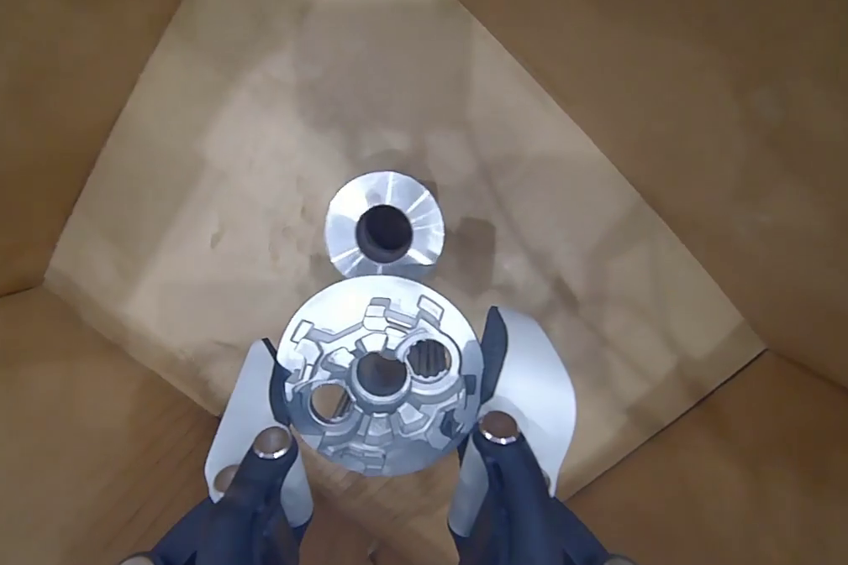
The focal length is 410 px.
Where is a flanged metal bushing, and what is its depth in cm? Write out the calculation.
Position in the image: (386, 231)
Edge pixels: (325, 222), (444, 226)
Size in pixels = √((444 − 325)² + (226 − 222)²) = 119 px
Real size ≈ 3.9 cm
Depth = focal length × real size ÷ size in pixels = 410 × 3.9 ÷ 119 = 13.4 cm
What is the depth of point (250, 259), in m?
0.188
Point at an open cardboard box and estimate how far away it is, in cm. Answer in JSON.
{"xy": [39, 91], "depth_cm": 12.8}
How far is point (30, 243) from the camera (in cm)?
17.6
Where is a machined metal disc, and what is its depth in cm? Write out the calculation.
Position in the image: (375, 393)
Edge pixels: (363, 277), (403, 474)
Size in pixels = √((403 − 363)² + (474 − 277)²) = 201 px
Real size ≈ 5.4 cm
Depth = focal length × real size ÷ size in pixels = 410 × 5.4 ÷ 201 = 11.0 cm
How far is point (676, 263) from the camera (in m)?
0.174
